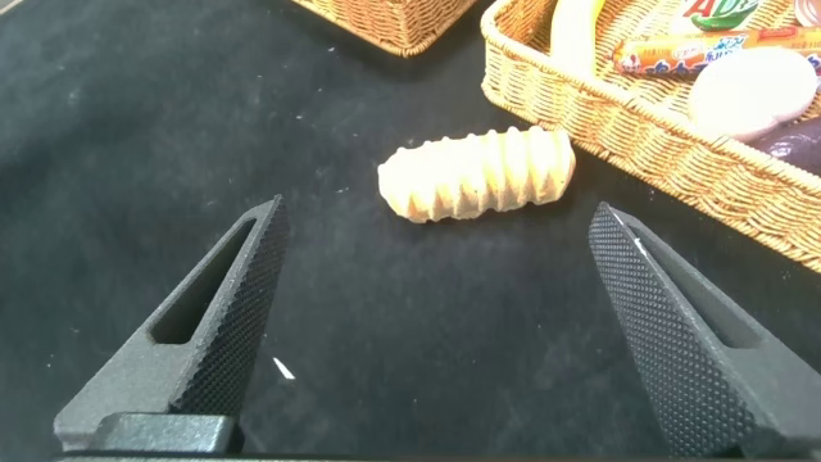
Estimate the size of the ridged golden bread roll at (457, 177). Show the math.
Actual size ≈ 13.9 cm
Edges: (380, 189), (573, 160)
Size in pixels = √((573 − 380)² + (189 − 160)²) = 195 px
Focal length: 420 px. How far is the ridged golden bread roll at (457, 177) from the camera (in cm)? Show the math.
Depth = focal length × actual size ÷ size in pixels = 420 × 13.9 ÷ 195 = 29.9 cm
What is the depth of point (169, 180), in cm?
39.6
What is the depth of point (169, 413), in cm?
6.7
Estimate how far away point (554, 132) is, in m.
0.304
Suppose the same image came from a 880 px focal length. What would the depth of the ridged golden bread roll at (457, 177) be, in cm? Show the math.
Depth = focal length × actual size ÷ size in pixels = 880 × 13.9 ÷ 195 = 62.7 cm
